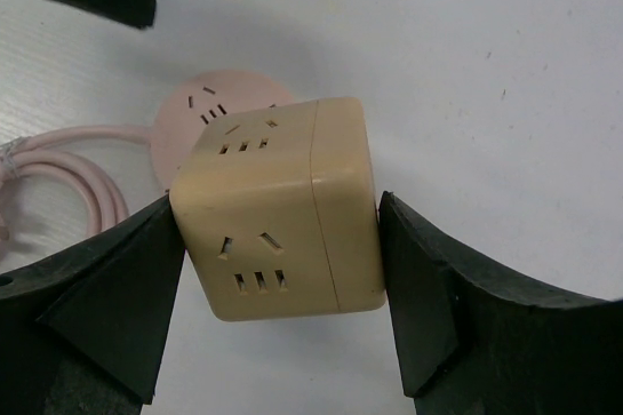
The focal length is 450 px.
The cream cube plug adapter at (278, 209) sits 12.3 cm from the camera.
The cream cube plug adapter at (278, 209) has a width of 5.6 cm.
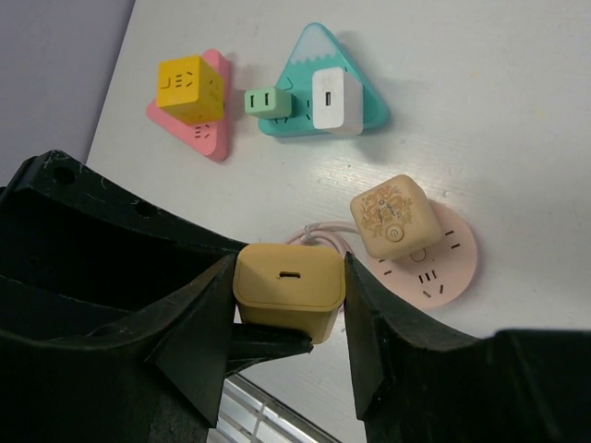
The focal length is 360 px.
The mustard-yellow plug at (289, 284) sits 13.5 cm from the camera.
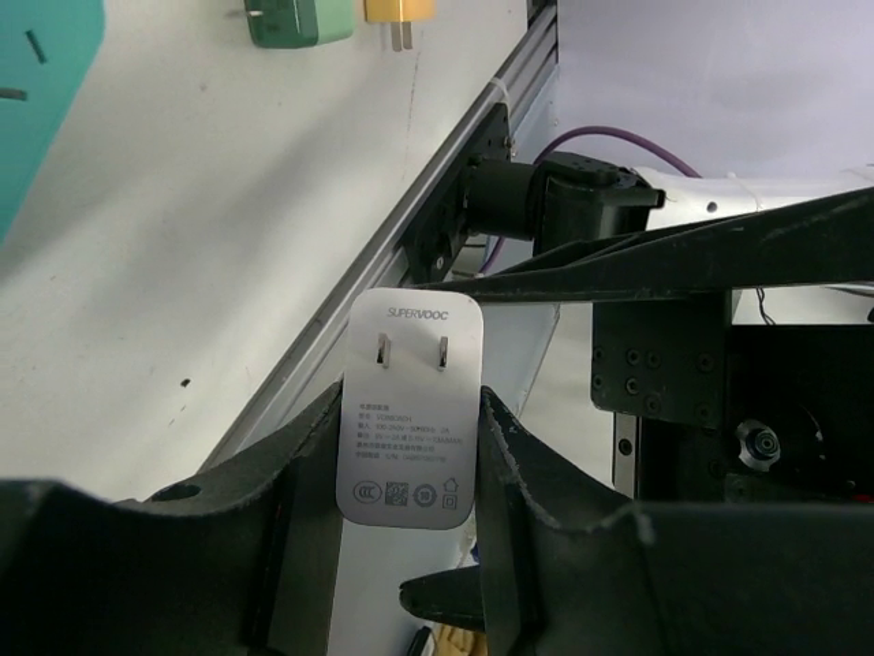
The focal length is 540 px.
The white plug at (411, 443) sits 12.1 cm from the camera.
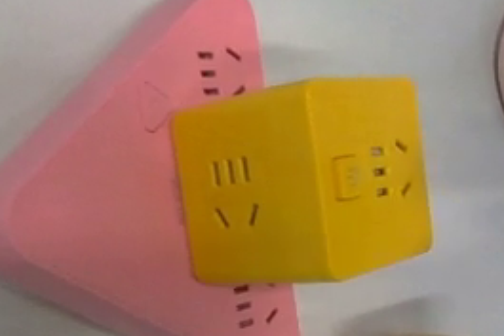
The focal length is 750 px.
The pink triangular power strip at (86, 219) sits 22.3 cm from the camera.
